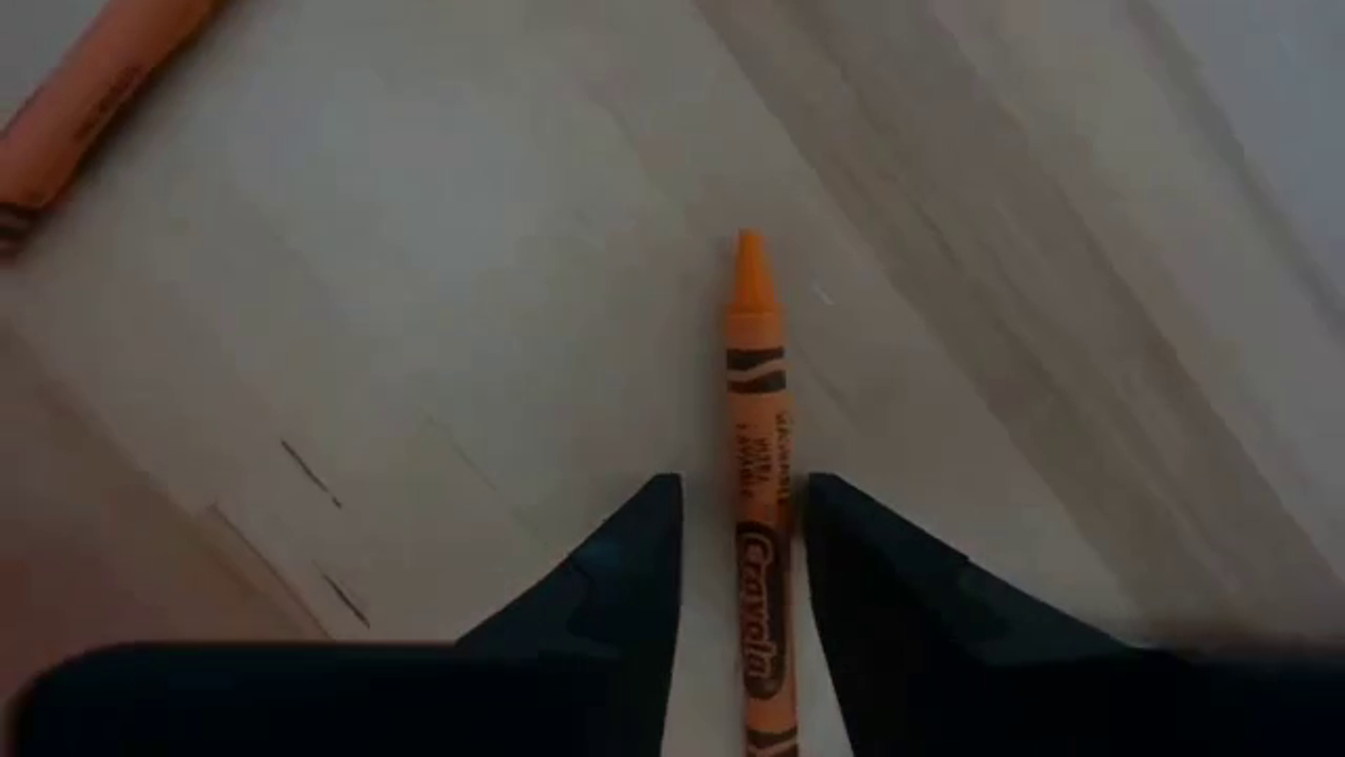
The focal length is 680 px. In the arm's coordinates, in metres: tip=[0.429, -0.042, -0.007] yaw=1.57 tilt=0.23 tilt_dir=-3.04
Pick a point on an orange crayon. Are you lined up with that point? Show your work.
Orange crayon: at (755, 505)
Spot straight below the gripper: (747, 496)
Gap right in the image: about 0.001 m
Gap up in the image: about 0.002 m
Image right, in the arm's axes = (cos(yaw), sin(yaw)) = (cos(1.57), sin(1.57)) = (0.001, 1.000)
Image up, in the arm's axes = (-sin(yaw), cos(yaw)) = (-1.000, 0.001)
Move = gap right * image right + gap up * image up = 0.001 * (0.001, 1.000) + 0.002 * (-1.000, 0.001) = (-0.002, 0.001) m
Goal = tip + move = (0.429, -0.042) + (-0.002, 0.001) = (0.427, -0.041) m
Length of the move = sqrt((-0.002)^2 + 0.001^2) = 0.002 m
Lined up (within 0.02 m)? 0.002 < 0.02, so yes
